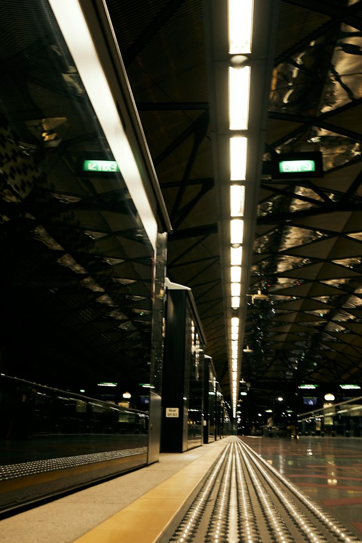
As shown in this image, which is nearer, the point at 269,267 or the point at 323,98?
the point at 323,98

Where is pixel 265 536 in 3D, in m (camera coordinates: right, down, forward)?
(0.37, 1.16, 2.58)

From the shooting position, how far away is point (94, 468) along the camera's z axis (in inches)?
202

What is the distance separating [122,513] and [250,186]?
1048 centimetres

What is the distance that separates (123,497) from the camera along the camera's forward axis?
405 cm

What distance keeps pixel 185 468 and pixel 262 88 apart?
5.85 metres

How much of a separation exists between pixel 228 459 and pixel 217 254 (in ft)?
49.8

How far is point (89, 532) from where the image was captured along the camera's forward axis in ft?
8.68

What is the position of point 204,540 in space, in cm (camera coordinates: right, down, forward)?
(10, 112, 247)

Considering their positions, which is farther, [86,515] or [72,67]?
[72,67]

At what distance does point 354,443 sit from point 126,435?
2227cm

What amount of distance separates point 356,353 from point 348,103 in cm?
4069

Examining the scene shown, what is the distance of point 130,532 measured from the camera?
2636mm

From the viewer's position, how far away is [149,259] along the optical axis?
838 centimetres

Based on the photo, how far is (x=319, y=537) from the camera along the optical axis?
8.43ft

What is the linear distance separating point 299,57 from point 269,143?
4.04 m

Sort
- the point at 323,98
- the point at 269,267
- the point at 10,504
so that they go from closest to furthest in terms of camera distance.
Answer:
1. the point at 10,504
2. the point at 323,98
3. the point at 269,267

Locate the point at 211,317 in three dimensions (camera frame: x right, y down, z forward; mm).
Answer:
(1915, 2879, 36167)

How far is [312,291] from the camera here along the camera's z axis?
32.1 m

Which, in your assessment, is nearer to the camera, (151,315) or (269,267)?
(151,315)

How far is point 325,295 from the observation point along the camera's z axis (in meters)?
32.6

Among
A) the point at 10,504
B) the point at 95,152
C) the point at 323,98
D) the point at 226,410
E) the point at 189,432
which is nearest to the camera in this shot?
the point at 10,504

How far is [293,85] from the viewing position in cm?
1254
